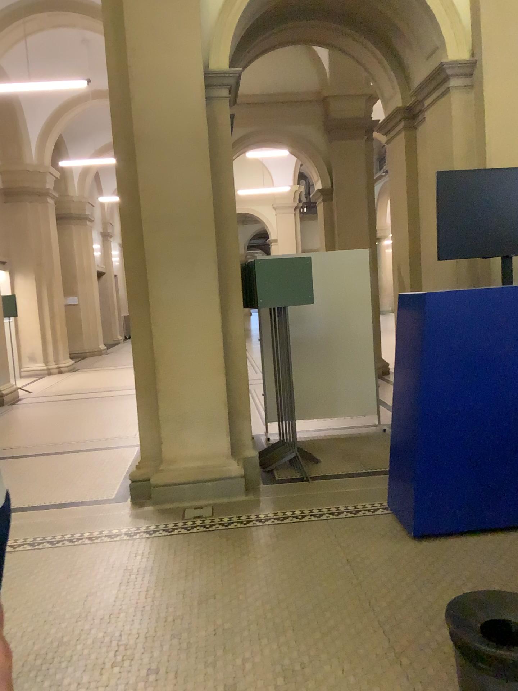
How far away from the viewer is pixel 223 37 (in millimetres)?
4258

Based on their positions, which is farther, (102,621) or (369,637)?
(102,621)

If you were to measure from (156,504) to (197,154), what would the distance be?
2.58 metres

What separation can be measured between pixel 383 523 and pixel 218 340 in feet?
5.89

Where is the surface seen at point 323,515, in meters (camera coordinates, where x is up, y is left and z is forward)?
(-1.15, -0.43, 3.85)

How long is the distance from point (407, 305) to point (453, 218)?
67cm

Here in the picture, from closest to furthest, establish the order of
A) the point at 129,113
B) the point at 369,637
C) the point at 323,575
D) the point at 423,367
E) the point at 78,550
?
the point at 369,637
the point at 323,575
the point at 423,367
the point at 78,550
the point at 129,113

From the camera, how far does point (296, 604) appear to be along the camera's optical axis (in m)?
2.78

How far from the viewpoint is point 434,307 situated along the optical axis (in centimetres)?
331

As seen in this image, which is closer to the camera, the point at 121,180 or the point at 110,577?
the point at 110,577

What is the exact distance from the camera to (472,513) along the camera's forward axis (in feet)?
11.3

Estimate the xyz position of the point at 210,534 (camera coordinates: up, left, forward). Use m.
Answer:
(-1.22, 0.32, 3.67)

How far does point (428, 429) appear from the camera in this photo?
11.0 ft

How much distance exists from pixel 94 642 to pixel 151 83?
359cm

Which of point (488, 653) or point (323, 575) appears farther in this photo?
point (323, 575)

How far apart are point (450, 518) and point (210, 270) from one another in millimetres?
2404

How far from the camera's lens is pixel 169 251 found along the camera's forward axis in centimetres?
425

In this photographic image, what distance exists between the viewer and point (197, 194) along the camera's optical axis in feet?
13.9

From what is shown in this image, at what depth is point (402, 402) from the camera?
11.5ft

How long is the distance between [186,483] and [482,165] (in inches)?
130

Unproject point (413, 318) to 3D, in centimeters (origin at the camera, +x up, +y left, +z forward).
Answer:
(14, -88, 332)

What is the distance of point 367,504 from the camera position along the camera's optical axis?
3.99m

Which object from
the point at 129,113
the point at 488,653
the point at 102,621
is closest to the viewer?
the point at 488,653
